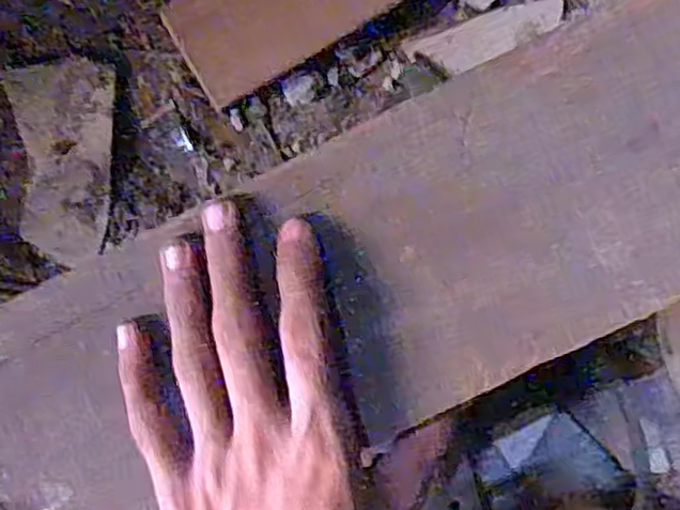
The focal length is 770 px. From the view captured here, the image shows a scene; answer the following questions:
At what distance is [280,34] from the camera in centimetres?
39.6

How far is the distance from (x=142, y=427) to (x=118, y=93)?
193 mm

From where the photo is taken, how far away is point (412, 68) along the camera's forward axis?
0.411m

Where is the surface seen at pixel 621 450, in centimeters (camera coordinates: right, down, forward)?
(16.2, 11.3, 45.9)

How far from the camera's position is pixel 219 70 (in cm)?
39.2

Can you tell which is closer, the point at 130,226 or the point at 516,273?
the point at 516,273

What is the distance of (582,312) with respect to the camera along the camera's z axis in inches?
11.87

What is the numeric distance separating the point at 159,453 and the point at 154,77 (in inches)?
8.11

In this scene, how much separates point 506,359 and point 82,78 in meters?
0.253

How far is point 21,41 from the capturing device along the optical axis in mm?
381

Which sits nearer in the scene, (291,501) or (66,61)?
(291,501)

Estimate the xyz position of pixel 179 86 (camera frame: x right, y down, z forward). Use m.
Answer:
(-0.084, -0.089, 0.396)

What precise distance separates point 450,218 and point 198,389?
0.378 ft

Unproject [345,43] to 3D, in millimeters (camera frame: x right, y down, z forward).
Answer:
(3, -110, 398)

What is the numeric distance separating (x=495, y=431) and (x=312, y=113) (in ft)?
0.667

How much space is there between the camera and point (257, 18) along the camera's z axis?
15.57 inches

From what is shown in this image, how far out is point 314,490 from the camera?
0.271m

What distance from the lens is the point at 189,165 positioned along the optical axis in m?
0.406

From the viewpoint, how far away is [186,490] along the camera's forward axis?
0.278m

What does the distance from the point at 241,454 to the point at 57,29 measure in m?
0.244

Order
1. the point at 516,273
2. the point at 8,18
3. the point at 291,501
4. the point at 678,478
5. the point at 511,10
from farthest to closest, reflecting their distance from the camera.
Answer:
the point at 678,478
the point at 511,10
the point at 8,18
the point at 516,273
the point at 291,501

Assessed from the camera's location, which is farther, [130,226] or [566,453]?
[566,453]

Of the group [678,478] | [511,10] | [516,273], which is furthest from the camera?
[678,478]
